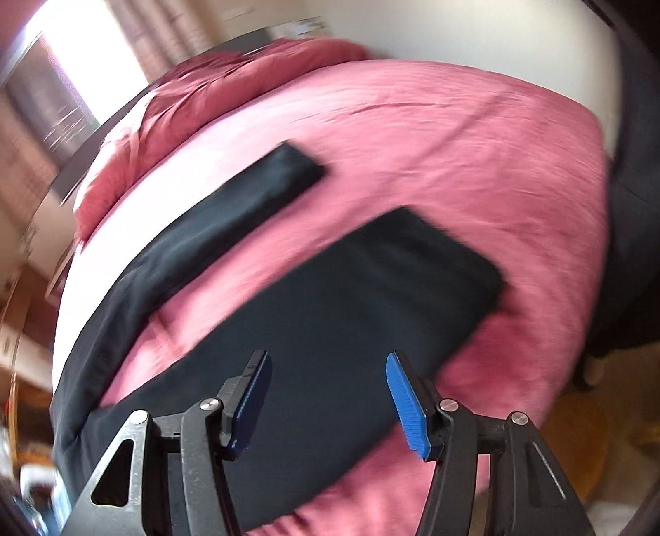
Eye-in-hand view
Does point <534, 378> fall at a range of less than 9 cm from the camera? True or false?
False.

What's the distance to point <146, 345> from the camera position? (in centimeters)
26.2 cm.

For this image, determine the depth of point <245, 459>. (in centimeters)
16.5 cm.

Now determine: point <256, 192> or point <236, 355>, which is farther from the camera?
Point <256, 192>.

